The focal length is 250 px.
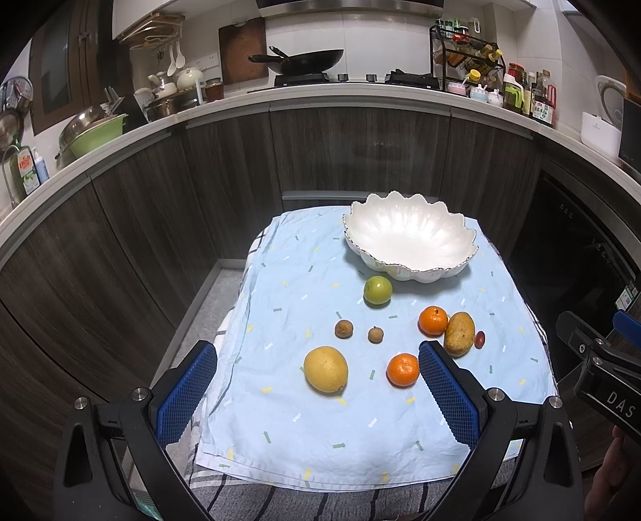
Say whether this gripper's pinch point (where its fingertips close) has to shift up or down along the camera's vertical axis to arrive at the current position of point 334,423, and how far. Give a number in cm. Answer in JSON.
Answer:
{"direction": "down", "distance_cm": 15.2}

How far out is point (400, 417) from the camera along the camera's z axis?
0.860ft

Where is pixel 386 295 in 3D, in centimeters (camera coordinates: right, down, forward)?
(11.0, 3.7, 38.6)

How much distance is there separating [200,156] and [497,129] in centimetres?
108.1

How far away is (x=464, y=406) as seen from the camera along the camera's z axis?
0.06 meters

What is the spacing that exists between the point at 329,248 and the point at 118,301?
63.4cm

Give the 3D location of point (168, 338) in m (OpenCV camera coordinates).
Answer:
(-0.572, 0.252, 0.799)

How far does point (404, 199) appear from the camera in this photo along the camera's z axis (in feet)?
1.84

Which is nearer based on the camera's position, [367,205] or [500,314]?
[500,314]

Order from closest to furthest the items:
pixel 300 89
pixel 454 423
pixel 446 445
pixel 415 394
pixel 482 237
pixel 454 423 → pixel 446 445 → pixel 415 394 → pixel 482 237 → pixel 300 89

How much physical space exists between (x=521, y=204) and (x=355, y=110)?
742 mm

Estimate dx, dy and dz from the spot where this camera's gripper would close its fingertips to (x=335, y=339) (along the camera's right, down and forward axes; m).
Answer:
(0.026, 0.065, 0.230)

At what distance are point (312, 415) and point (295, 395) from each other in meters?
0.04

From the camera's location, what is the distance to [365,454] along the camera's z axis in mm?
232

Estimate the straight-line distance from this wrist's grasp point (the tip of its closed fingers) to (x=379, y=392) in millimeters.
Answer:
219

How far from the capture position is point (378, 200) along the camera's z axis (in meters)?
0.56

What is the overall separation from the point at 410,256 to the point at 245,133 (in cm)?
67.1

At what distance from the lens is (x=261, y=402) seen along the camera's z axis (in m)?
0.29

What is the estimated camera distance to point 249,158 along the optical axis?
2.599ft

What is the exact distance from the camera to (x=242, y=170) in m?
0.83

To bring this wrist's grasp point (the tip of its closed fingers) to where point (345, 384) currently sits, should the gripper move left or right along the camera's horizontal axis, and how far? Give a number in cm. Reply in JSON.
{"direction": "right", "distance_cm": 3.8}

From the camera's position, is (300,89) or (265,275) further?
(300,89)

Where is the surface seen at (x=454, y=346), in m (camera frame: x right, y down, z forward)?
(0.197, 0.106, 0.304)

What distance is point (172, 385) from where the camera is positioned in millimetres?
71

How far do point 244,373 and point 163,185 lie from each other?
745 millimetres

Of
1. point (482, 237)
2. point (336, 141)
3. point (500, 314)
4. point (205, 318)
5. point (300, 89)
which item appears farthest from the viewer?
point (205, 318)

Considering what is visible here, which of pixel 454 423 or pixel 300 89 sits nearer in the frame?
pixel 454 423
